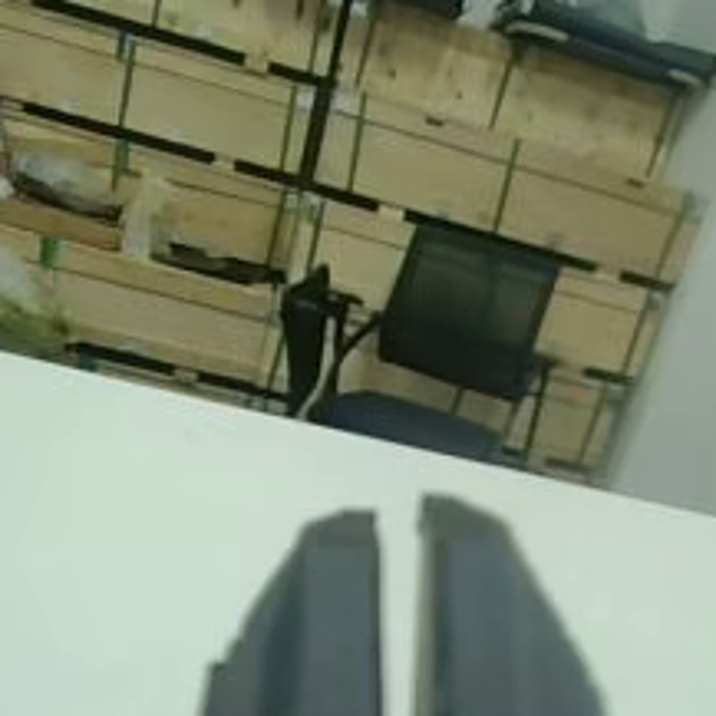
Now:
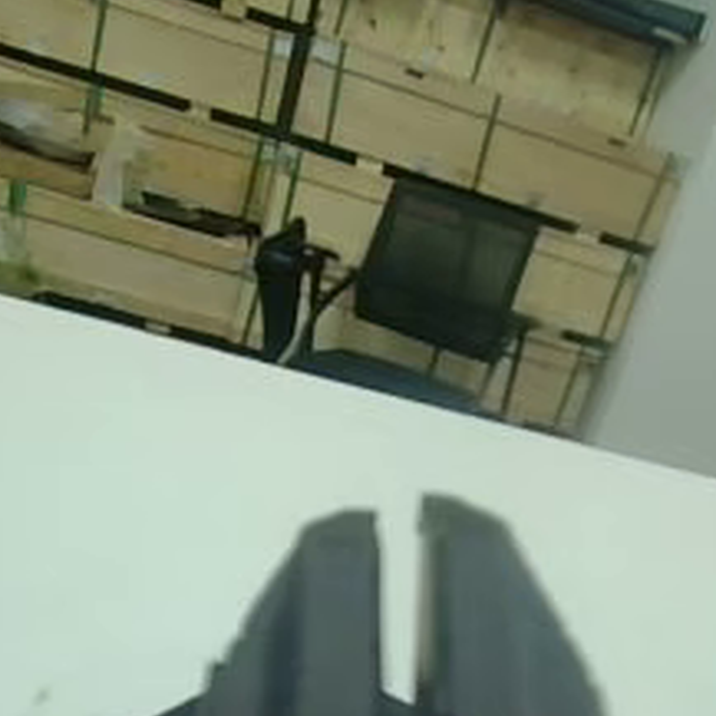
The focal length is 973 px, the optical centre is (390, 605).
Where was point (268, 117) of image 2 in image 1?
[292, 167]
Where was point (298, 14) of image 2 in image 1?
[319, 68]
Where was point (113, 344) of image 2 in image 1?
[139, 399]
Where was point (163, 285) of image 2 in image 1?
[190, 333]
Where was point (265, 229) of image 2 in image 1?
[290, 276]
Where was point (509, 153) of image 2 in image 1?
[529, 196]
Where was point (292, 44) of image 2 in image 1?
[313, 96]
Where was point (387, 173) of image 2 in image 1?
[408, 218]
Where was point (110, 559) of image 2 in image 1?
[161, 634]
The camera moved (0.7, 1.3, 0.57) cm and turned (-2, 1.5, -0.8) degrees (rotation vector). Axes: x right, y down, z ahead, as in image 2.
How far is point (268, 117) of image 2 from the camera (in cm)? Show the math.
Same point in image 1: (292, 167)
Lens distortion: small
With the camera's turn undone = (292, 167) rotated by (2, -1.5, 0.8) degrees = (271, 123)
Shift in y = 123 - 117 = 6 px, too small to triangulate
Depth ~ 293.0 cm
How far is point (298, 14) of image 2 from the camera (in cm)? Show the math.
Same point in image 1: (319, 68)
Lens distortion: small
With the camera's turn undone = (319, 68) rotated by (2, -1.5, 0.8) degrees = (300, 20)
Shift in y = 20 - 14 = 6 px, too small to triangulate
Depth ~ 286.7 cm
